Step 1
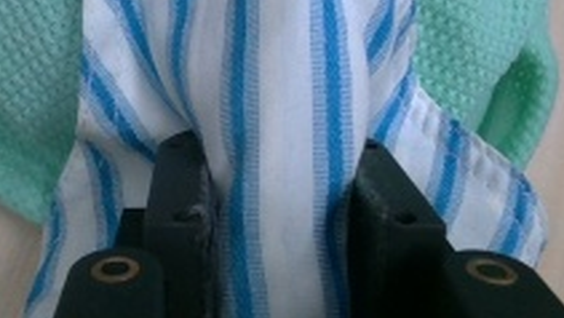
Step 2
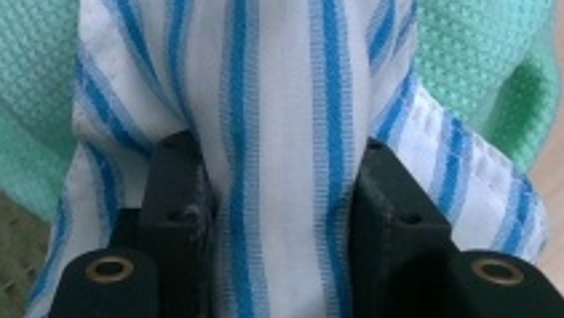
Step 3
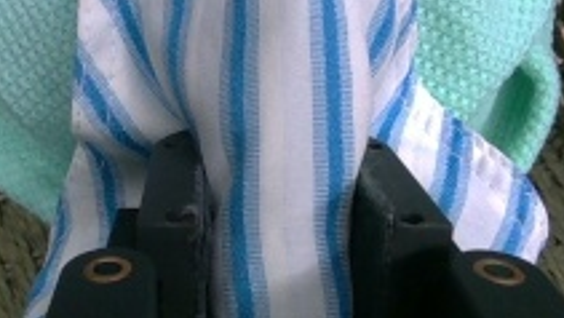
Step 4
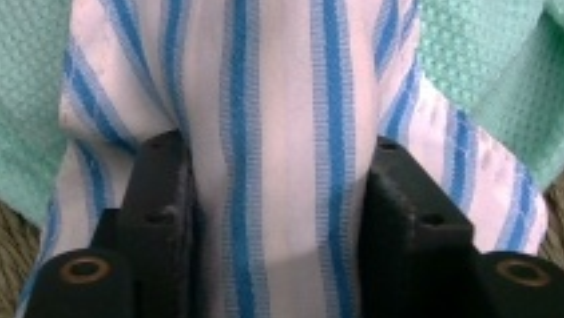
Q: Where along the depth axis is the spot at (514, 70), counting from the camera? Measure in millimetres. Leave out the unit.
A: 141
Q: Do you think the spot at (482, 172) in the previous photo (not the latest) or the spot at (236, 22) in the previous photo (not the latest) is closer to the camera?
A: spot at (236, 22) in the previous photo (not the latest)
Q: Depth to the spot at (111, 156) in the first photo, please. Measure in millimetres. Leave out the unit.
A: 102
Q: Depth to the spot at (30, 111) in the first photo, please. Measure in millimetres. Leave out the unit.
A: 104
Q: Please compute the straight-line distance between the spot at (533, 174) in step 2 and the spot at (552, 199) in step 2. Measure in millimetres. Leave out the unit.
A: 14
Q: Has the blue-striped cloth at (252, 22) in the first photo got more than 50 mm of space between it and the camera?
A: Yep.
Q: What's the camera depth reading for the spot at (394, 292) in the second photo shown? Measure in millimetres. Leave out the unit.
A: 76
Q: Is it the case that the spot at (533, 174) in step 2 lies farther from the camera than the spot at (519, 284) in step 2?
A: Yep.
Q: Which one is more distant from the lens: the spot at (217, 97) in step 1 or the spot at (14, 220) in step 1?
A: spot at (14, 220) in step 1
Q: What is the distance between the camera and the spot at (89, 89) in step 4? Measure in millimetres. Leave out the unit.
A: 94
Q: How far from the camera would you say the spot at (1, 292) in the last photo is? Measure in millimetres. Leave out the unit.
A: 132
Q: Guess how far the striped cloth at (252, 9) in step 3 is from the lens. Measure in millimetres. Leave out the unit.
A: 84
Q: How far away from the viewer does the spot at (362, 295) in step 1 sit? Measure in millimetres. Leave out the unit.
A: 79
